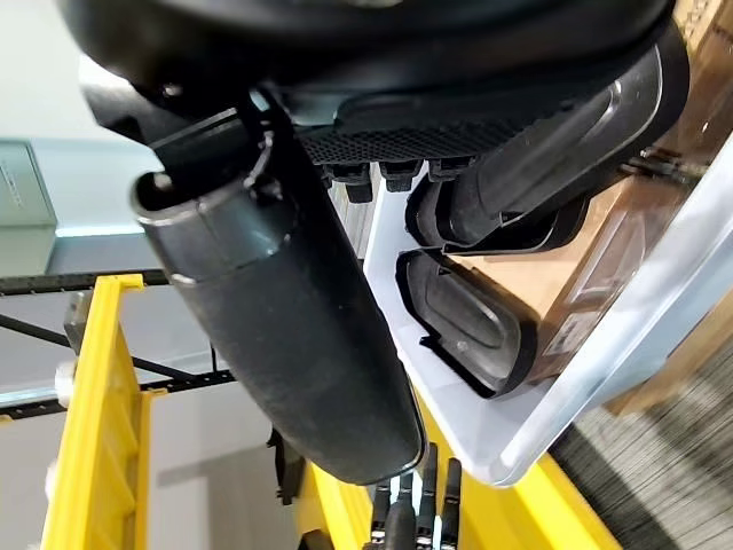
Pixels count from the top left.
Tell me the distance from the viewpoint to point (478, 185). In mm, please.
Its depth is about 446 millimetres.
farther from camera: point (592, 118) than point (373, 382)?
yes
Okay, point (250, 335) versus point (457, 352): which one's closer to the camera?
I'd say point (250, 335).
